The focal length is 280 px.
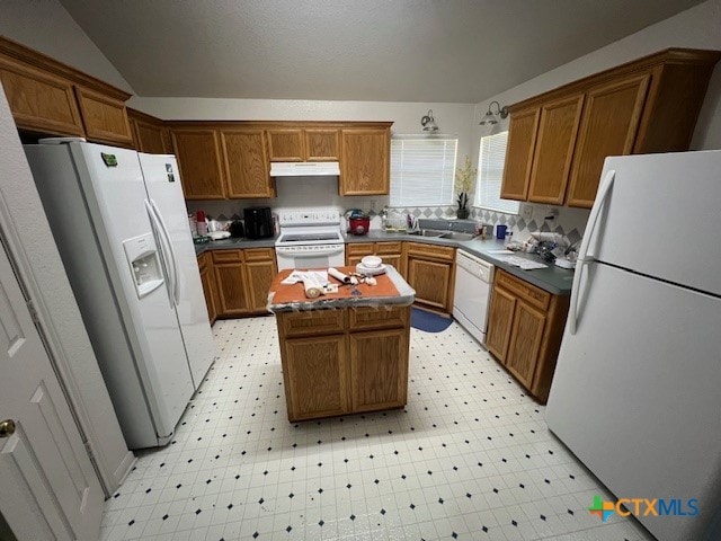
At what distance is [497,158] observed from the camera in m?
3.30

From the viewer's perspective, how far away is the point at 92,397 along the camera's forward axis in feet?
4.55

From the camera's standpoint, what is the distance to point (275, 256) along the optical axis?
3219 millimetres

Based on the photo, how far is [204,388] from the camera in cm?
225

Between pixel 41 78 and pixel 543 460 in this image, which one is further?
pixel 543 460

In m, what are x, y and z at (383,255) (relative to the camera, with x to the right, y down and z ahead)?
(0.28, -0.19, 3.42)

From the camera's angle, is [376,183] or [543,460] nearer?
[543,460]

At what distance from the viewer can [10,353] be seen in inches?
38.5

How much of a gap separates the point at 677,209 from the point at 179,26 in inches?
134

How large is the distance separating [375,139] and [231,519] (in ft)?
11.4

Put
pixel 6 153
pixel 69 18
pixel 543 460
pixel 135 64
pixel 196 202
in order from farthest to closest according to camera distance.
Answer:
pixel 196 202 → pixel 135 64 → pixel 69 18 → pixel 543 460 → pixel 6 153

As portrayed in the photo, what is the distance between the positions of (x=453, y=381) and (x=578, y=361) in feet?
3.11

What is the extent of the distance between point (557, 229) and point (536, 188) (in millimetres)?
502

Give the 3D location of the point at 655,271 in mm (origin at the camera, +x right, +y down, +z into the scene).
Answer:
(1226, 2, 1163)

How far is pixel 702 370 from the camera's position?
1.04 m

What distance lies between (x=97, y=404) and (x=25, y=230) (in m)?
0.89

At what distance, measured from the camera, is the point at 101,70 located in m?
2.54

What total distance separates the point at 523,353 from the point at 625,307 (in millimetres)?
955

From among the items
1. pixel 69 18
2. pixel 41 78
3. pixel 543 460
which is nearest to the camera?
pixel 41 78

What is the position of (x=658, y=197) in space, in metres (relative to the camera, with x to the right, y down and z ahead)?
(1.21, -0.30, 1.14)

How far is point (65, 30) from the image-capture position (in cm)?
217

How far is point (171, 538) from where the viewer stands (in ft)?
4.26
